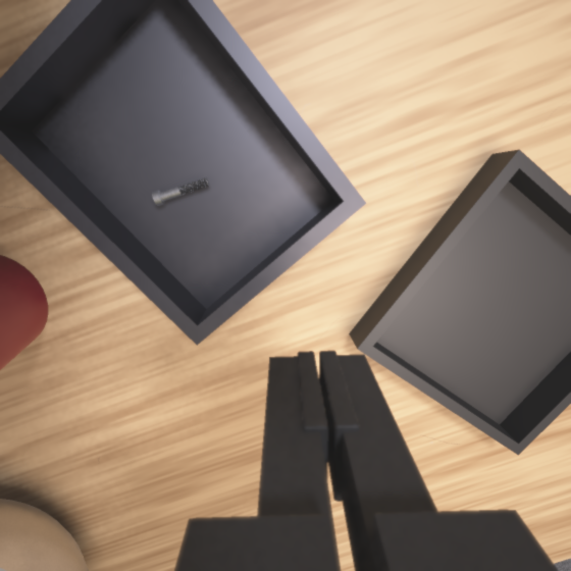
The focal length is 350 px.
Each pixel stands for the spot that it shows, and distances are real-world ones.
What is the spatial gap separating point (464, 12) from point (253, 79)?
0.378 ft

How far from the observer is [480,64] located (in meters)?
0.18

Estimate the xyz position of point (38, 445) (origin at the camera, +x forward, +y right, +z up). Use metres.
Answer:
(0.226, -0.162, -0.105)

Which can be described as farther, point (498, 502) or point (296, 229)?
point (498, 502)

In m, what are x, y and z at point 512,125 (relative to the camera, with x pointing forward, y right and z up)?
(0.187, 0.123, 0.086)

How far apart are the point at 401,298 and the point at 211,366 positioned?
0.398 feet

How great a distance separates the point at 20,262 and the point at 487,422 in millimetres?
292

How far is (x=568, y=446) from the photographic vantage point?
24.6 centimetres

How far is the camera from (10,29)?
0.542 feet

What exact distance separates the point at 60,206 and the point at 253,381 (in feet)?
0.47

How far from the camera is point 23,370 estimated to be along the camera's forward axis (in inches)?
8.35

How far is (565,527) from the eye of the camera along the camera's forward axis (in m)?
0.27

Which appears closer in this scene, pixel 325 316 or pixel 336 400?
pixel 336 400

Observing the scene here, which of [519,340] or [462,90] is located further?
[519,340]

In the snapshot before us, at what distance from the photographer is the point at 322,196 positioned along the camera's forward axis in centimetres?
18.9

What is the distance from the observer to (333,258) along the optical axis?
0.663ft

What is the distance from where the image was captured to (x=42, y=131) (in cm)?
17.5
